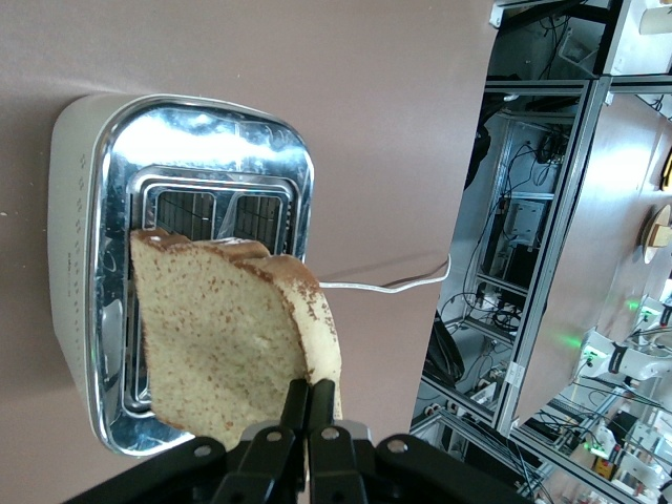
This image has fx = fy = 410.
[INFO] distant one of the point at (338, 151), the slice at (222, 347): the point at (338, 151)
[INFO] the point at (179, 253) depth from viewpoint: 0.188 meters
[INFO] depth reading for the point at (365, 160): 0.591 meters
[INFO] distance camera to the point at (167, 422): 0.217 meters
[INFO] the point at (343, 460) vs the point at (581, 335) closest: the point at (343, 460)
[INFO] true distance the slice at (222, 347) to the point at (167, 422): 0.074 meters
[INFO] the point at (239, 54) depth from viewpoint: 0.426 meters
